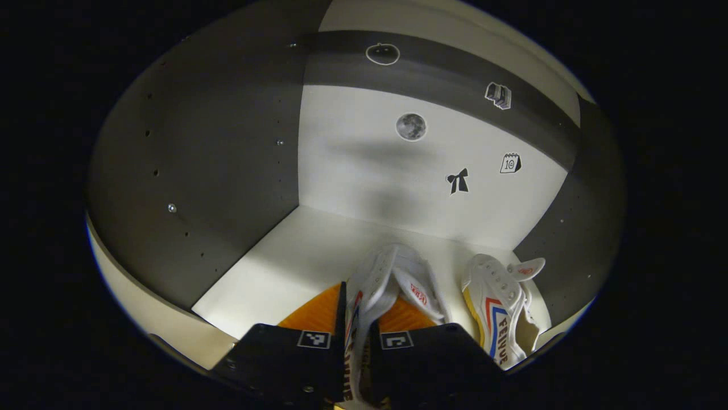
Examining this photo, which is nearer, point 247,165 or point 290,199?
point 247,165

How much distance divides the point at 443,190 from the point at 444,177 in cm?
2.5

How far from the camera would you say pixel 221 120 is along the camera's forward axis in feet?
0.329

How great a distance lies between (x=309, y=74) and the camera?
0.539 ft

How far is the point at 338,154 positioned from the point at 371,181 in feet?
0.219

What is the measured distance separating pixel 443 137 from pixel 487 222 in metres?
0.200

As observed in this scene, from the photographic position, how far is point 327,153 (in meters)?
0.244

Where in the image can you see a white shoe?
(392, 276)

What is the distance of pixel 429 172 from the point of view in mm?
241

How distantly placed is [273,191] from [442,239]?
0.304 meters

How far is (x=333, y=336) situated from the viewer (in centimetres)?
6.3

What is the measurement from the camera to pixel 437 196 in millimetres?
265

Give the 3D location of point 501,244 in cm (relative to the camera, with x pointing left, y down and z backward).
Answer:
(-31.4, 9.3, -31.6)

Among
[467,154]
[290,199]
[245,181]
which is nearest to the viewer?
[245,181]

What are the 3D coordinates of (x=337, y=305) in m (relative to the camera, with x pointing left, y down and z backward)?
(0.016, 0.069, -0.097)

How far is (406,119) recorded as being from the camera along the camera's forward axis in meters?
0.196

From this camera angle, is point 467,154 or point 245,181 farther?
point 467,154

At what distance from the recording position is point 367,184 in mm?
269
